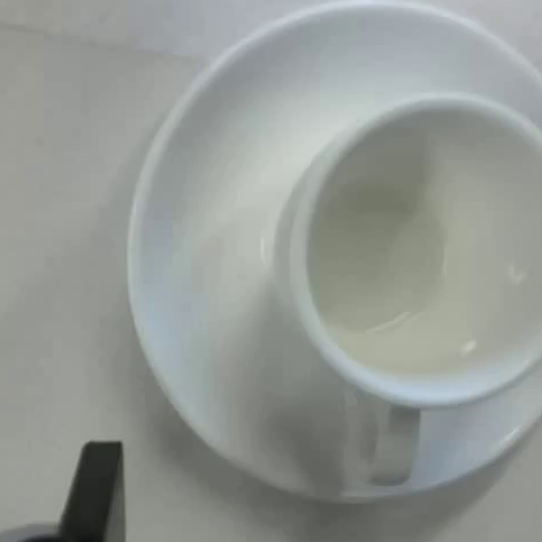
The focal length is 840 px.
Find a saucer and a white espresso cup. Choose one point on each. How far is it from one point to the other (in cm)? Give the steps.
Saucer: at (346, 56), depth ≈ 20.4 cm
White espresso cup: at (434, 227), depth ≈ 21.4 cm
Gap across the image ≈ 4.6 cm
Depth gap = 21.4 − 20.4 = 1.0 cm
Total distance = √(gap across the image² + depth gap²) = √(4.6² + 1.0²) = 4.7 cm
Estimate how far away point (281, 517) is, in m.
0.232
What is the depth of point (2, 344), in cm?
21.3
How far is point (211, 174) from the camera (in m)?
0.203
